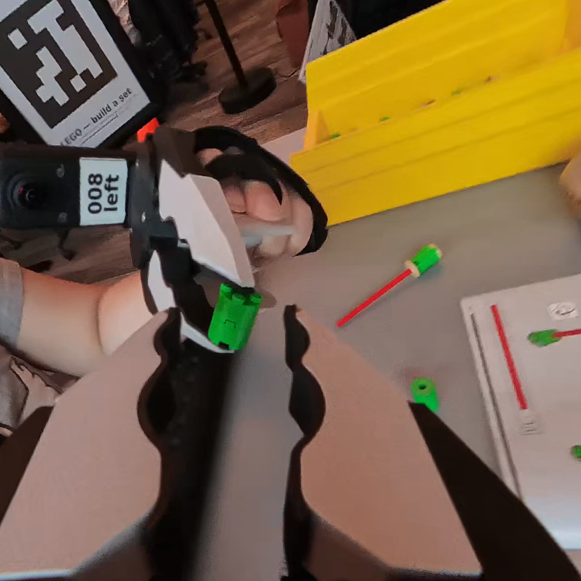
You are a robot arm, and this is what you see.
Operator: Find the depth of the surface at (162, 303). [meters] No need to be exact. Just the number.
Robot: 0.21
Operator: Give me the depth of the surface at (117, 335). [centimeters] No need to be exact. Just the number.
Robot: 44
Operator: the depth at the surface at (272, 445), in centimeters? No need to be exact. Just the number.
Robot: 35
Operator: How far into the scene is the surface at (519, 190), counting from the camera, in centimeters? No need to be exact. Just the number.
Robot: 46
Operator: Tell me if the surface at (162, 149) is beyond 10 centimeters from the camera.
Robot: Yes
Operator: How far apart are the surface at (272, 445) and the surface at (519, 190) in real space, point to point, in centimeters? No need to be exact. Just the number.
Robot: 33
